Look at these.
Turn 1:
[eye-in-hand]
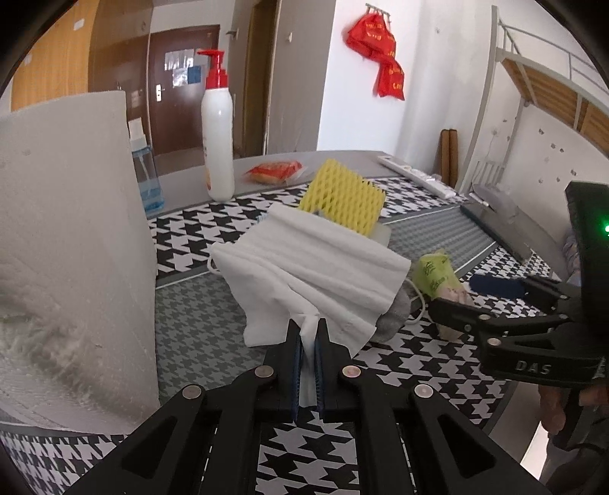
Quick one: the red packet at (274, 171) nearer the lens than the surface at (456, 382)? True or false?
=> False.
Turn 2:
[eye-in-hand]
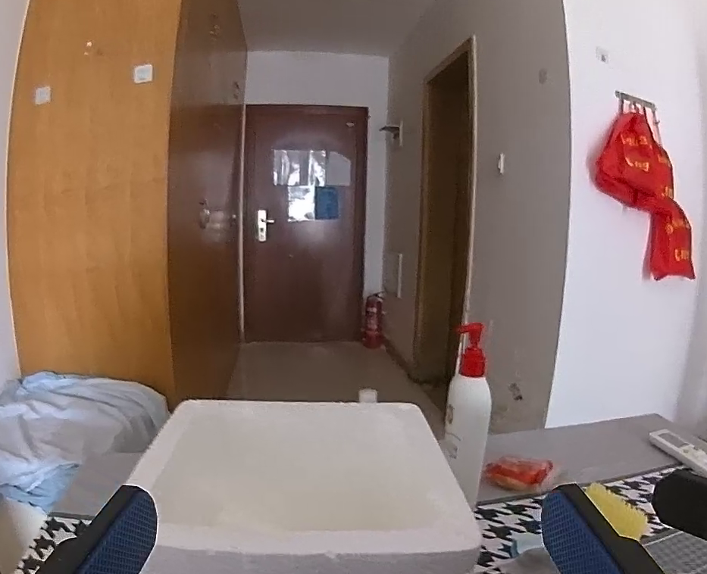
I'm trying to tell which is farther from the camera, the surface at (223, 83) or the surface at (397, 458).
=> The surface at (223, 83).
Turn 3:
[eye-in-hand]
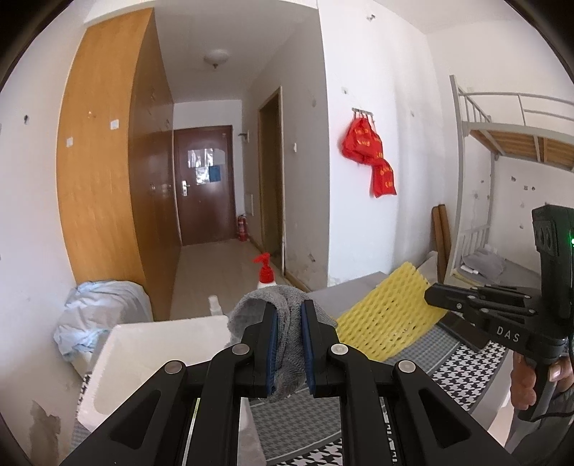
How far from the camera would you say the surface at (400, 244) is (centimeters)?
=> 188.1 cm.
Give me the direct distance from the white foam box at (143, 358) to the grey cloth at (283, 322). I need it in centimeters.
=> 27.6 cm.
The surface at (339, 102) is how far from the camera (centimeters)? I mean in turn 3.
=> 125.8 cm.
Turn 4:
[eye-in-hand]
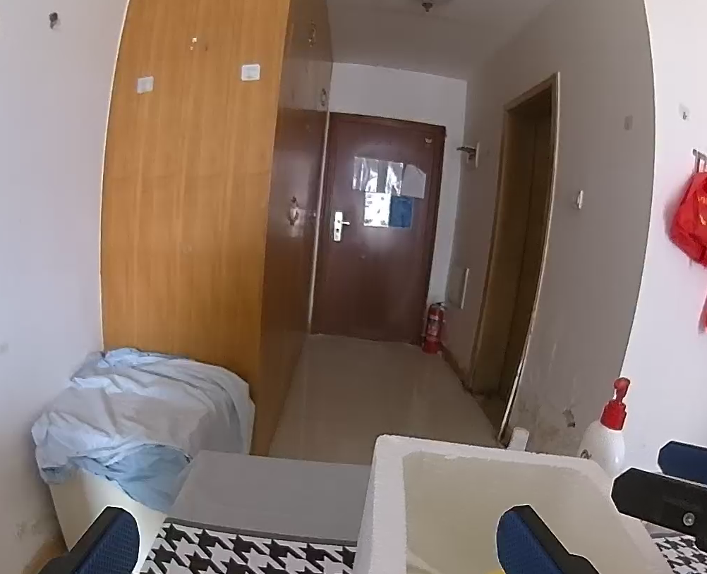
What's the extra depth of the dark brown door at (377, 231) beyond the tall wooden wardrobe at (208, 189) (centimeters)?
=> 256.1 cm.
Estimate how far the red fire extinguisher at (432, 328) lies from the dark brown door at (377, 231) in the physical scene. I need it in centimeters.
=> 98.6 cm.
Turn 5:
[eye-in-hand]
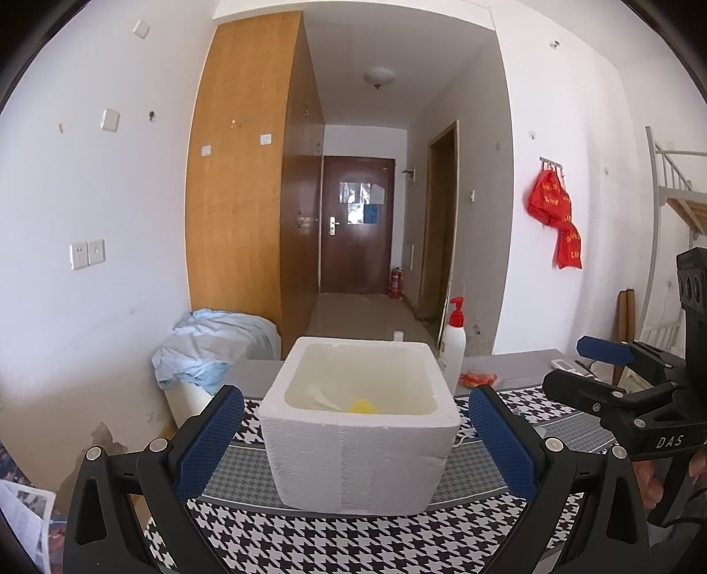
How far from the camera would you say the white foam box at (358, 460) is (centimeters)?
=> 22.0 cm.
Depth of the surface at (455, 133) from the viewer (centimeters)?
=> 184.7 cm.
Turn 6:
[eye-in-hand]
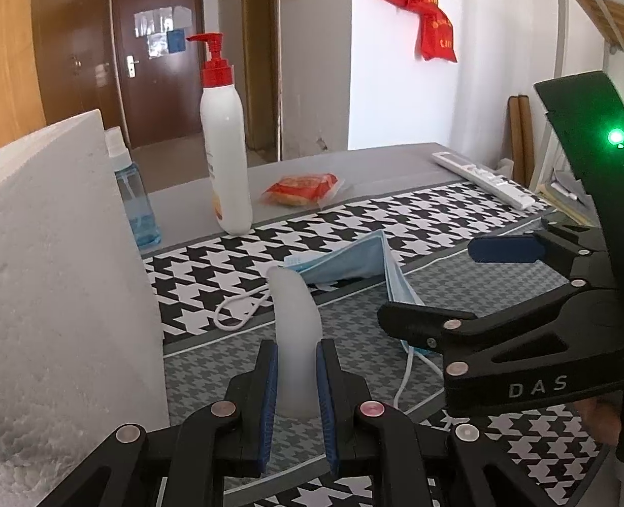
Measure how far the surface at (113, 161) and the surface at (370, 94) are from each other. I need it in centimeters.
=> 130.2 cm.
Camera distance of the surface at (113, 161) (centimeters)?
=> 24.1 cm.
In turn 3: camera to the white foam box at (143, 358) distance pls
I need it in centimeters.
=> 24.1 cm.
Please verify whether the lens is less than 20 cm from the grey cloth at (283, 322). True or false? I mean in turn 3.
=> True.
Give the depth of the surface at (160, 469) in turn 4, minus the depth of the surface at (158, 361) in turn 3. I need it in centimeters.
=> 66.3 cm.
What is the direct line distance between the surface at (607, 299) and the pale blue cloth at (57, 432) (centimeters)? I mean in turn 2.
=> 179.4 cm.
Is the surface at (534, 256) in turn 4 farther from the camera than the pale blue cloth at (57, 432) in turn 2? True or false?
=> True.
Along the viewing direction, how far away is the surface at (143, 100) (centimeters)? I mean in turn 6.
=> 286.3 cm.
